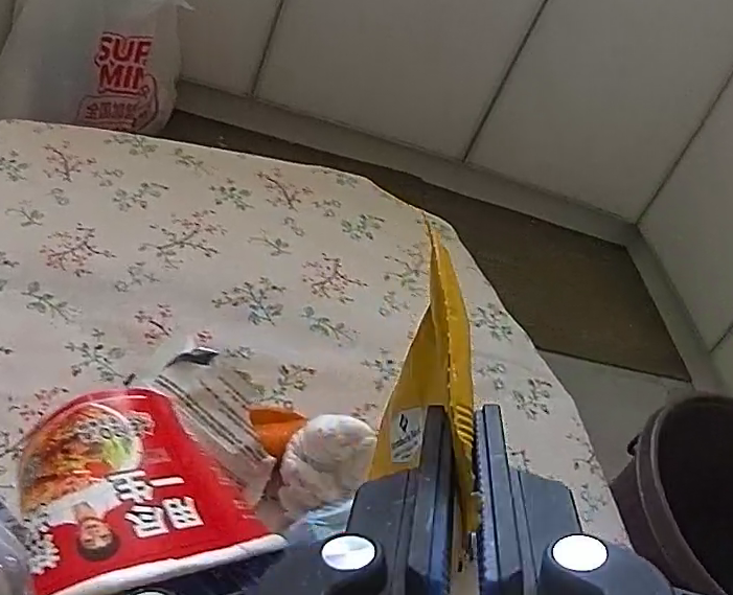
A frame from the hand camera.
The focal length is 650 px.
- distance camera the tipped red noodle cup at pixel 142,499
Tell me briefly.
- I'd estimate 9.2 inches.
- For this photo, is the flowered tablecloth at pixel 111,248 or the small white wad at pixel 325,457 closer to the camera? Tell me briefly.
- The small white wad is nearer.
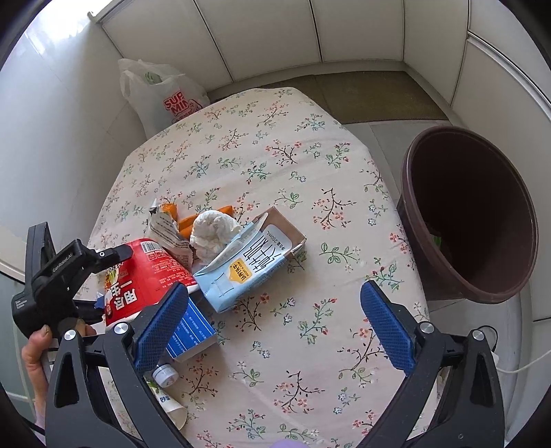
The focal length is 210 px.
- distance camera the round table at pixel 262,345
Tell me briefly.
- I'd estimate 8.0 inches.
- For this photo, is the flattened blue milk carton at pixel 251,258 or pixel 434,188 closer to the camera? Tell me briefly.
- The flattened blue milk carton at pixel 251,258 is nearer.
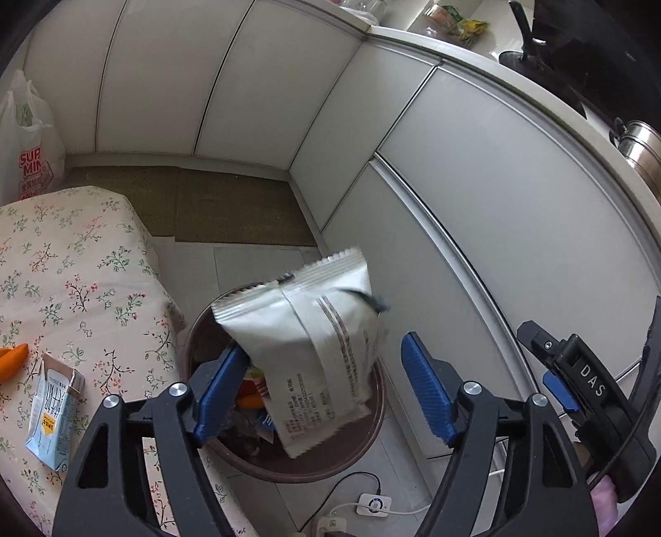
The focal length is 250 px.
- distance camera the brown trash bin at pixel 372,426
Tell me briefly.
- I'd estimate 10.9 inches.
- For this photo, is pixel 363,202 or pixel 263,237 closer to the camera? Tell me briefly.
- Pixel 363,202 is nearer.
